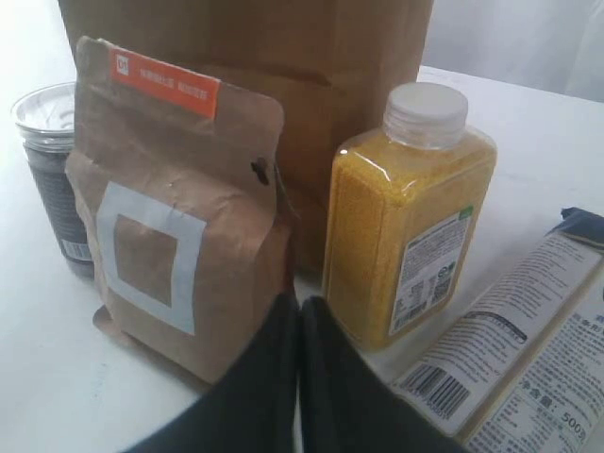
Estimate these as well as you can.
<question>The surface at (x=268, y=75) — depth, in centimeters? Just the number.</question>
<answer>27.8</answer>
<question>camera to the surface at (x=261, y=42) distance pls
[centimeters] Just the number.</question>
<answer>26.6</answer>
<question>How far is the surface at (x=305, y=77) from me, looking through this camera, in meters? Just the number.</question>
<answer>0.266</answer>
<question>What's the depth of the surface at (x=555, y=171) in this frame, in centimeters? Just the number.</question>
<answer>48.0</answer>
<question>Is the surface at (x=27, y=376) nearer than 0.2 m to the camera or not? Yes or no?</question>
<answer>no</answer>
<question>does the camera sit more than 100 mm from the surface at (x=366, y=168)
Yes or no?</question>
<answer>yes</answer>
